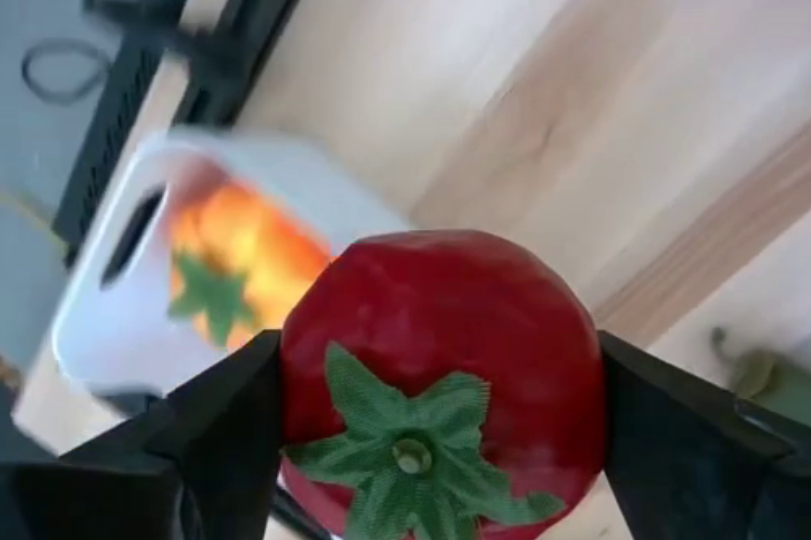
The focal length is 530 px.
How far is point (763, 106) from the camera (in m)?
0.20
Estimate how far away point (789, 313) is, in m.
0.23
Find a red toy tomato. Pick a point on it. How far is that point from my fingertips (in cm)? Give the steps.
Where the fingertips would meet: pixel (436, 360), depth ≈ 11.0 cm
Red toy tomato: pixel (438, 305), depth ≈ 8.6 cm
Ahead = object depth - fingertip depth = 8.6 - 11.0 = -2.4 cm
Right of the fingertips ≈ -0.2 cm
Down from the fingertips ≈ -1.3 cm
Straight-line distance = √(ahead² + right² + down²) = √((-2.4)² + (-0.2)² + (-1.3)²) = 2.7 cm
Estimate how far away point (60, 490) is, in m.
0.04
